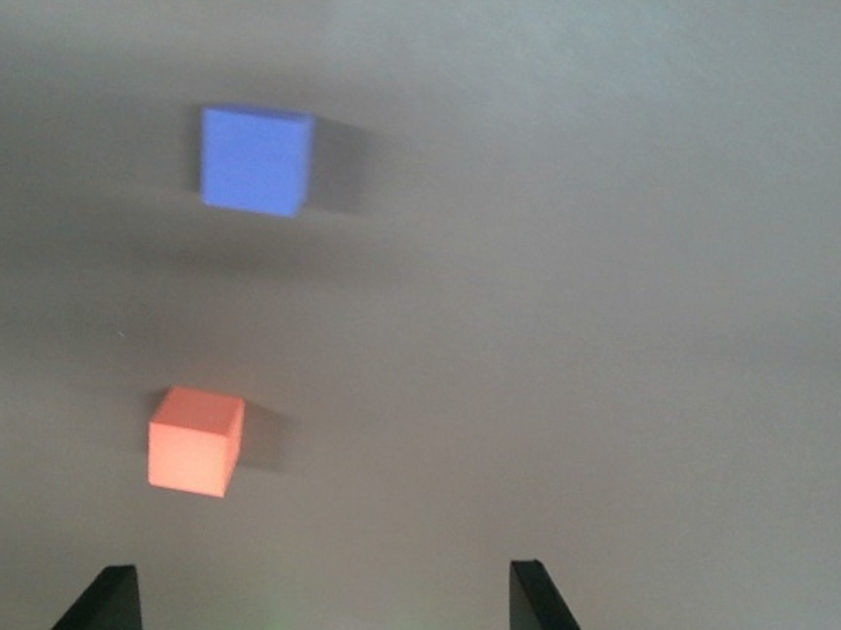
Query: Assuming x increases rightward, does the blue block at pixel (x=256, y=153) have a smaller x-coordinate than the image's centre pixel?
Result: yes
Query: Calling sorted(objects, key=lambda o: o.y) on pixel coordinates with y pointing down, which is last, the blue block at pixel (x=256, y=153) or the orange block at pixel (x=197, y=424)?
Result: the orange block
